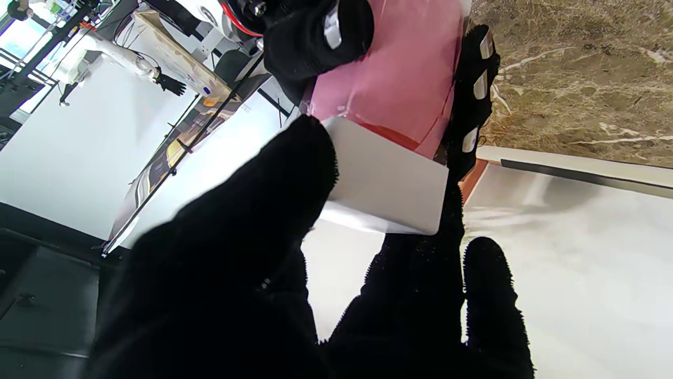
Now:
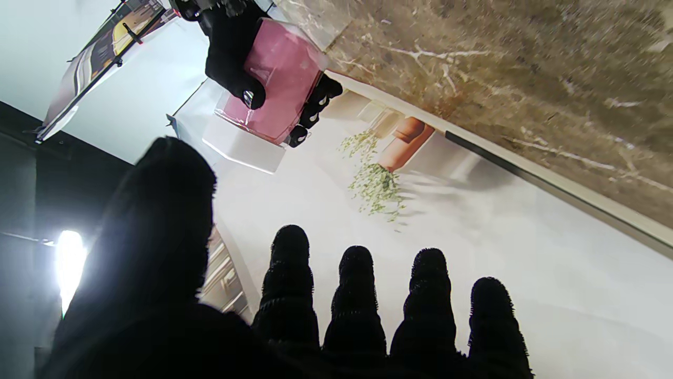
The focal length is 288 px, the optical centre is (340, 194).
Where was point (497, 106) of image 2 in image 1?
[564, 109]
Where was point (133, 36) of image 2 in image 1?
[185, 147]
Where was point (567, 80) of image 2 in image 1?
[652, 50]
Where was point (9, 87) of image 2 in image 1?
[80, 214]
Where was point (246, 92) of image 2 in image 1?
moved
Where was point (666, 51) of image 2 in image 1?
out of view
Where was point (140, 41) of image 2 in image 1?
[190, 151]
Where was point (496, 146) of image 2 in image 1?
[568, 158]
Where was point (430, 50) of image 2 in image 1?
hidden
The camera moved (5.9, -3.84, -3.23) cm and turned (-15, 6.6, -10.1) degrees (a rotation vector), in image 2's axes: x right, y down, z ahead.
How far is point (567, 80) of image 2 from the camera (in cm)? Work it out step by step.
Same point in image 1: (652, 50)
Lens distortion: too large to triangulate
Depth by eye ~ 30.1 cm
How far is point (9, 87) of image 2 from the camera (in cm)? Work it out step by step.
Same point in image 1: (80, 214)
Lens distortion: too large to triangulate
Depth by eye ~ 263.3 cm
